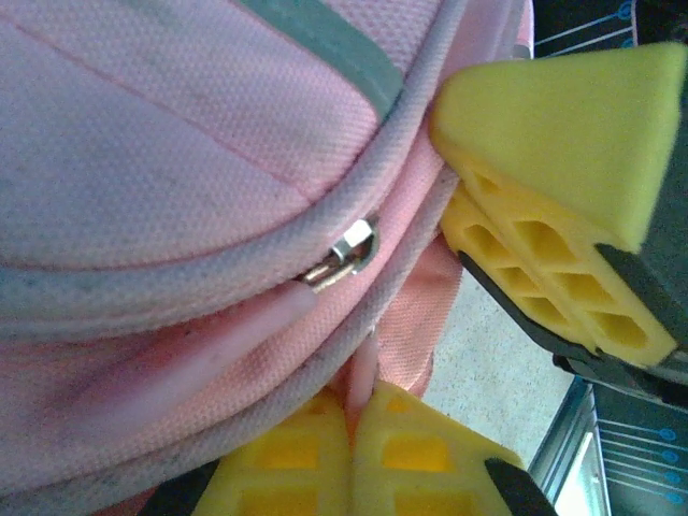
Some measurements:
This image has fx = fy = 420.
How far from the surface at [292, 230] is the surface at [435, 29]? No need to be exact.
approximately 0.05 meters
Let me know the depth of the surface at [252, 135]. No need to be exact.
approximately 0.06 meters
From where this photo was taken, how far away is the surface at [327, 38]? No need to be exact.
approximately 0.07 meters
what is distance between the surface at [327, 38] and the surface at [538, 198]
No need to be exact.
approximately 0.04 meters
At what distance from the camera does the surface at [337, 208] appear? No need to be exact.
approximately 0.06 meters
